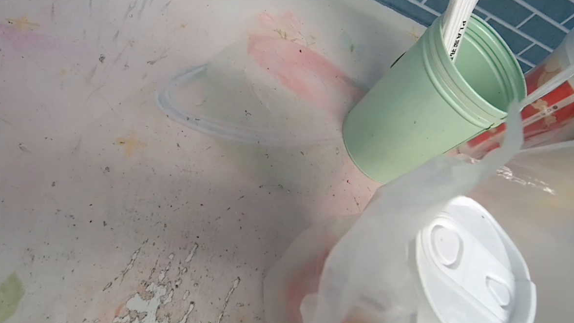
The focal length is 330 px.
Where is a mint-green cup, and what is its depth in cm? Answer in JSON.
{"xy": [435, 101], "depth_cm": 27.9}
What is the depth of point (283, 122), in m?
0.367
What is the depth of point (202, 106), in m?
0.331
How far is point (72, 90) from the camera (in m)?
0.282
